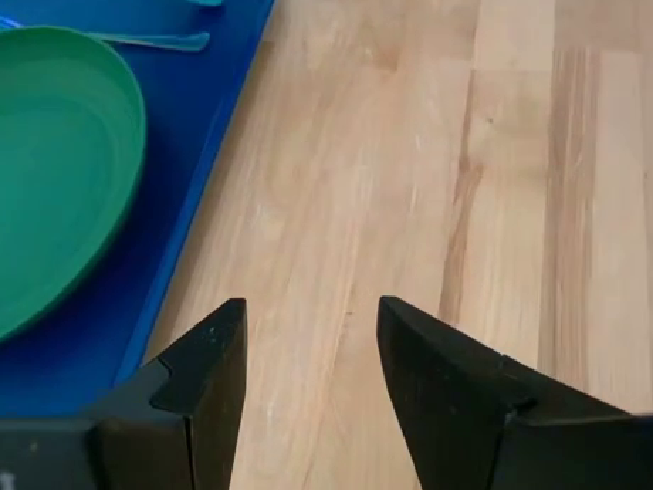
Find how much the tray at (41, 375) is above or below the end effector axis, per the wrist camera. (Unit: centimetres) Down 10.9 centimetres
is the tray left of the jaws Yes
please estimate depth for the tray
(Unit: centimetres) 26.9 centimetres
